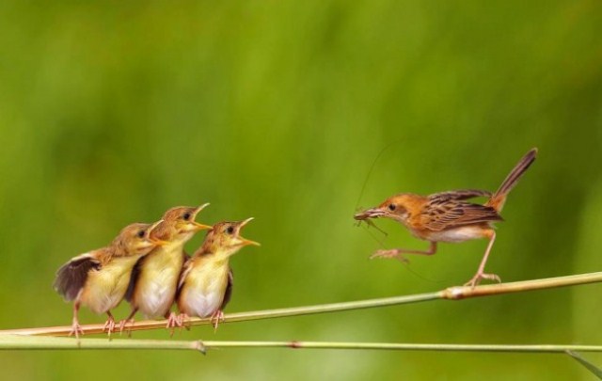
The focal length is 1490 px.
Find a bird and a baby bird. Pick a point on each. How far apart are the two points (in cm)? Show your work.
Bird: pixel (450, 217), depth ≈ 76.1 cm
Baby bird: pixel (163, 266), depth ≈ 78.0 cm
Gap across the image ≈ 15.0 cm
Depth gap = 78.0 - 76.1 = 1.9 cm
Distance = √(gap across the image² + depth gap²) = √(15.0² + 1.9²) = 15.1 cm
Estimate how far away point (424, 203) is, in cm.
76.6
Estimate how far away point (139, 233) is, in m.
0.77
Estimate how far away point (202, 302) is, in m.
0.81
